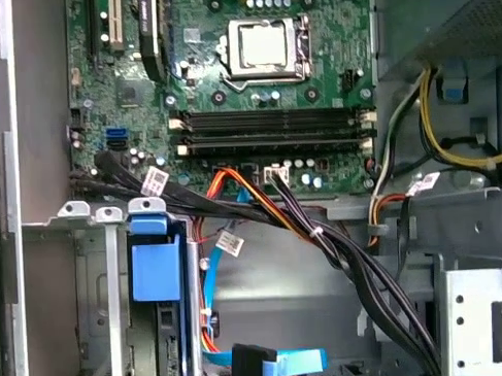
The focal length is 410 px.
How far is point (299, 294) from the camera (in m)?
0.35
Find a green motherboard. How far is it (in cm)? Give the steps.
Location: (245, 74)
Endpoints: (69, 93), (373, 93)
Span in pixels = 373 - 69 = 304 px
True span ~ 24.4 cm
Depth = focal length * true span / span in pixels = 410 * 24.4 / 304 = 32.9 cm
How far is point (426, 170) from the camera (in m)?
0.34
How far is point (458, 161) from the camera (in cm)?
28.9
